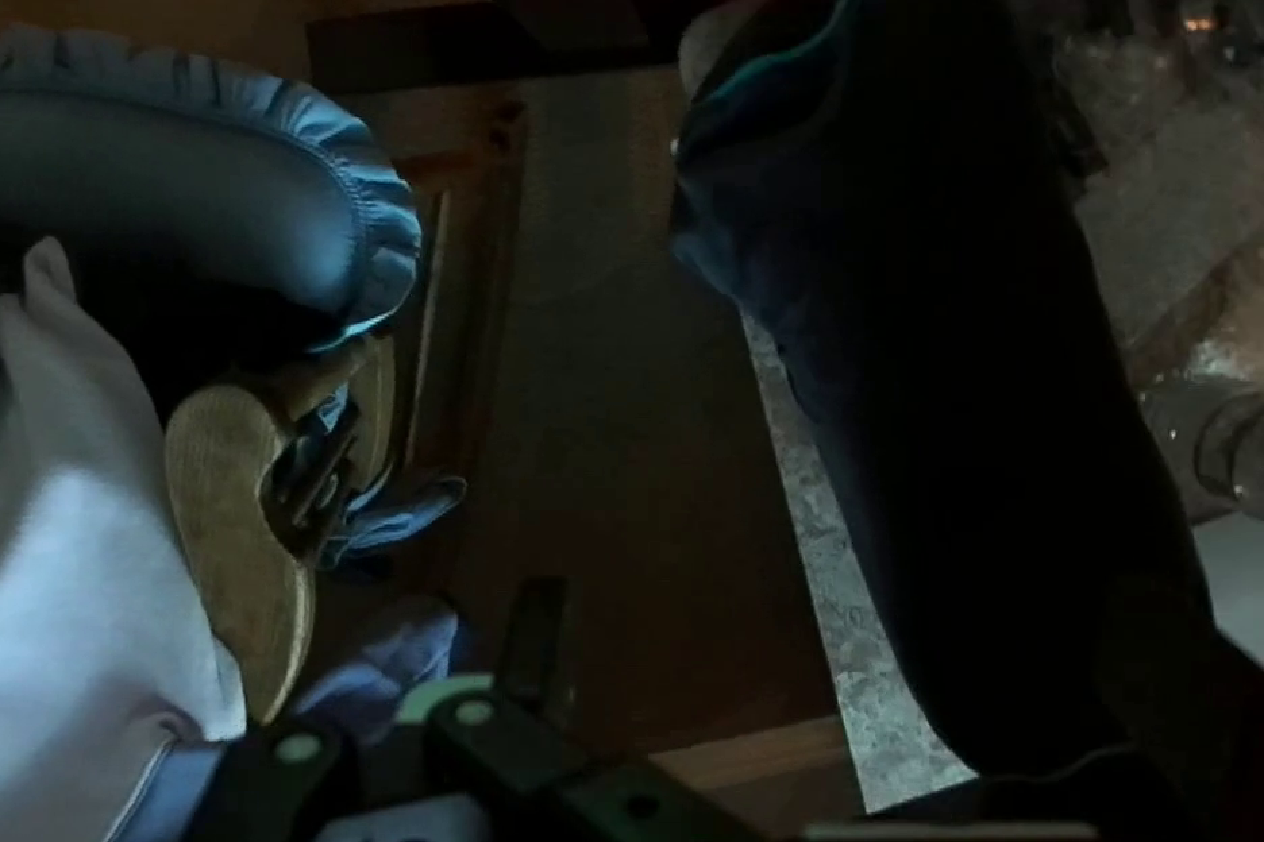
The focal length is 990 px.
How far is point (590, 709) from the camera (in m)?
1.288
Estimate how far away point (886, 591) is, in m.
0.533
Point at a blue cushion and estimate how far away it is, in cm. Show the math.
Location: (153, 151)
Edge pixels: (83, 239), (132, 48)
Size in the image = √((132 − 83)² + (239 − 48)²) = 197 px
Real size ≈ 14.0 cm
Distance = focal length × real size ÷ size in the image = 990 × 14.0 ÷ 197 = 70.4 cm
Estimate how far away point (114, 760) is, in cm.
54.9
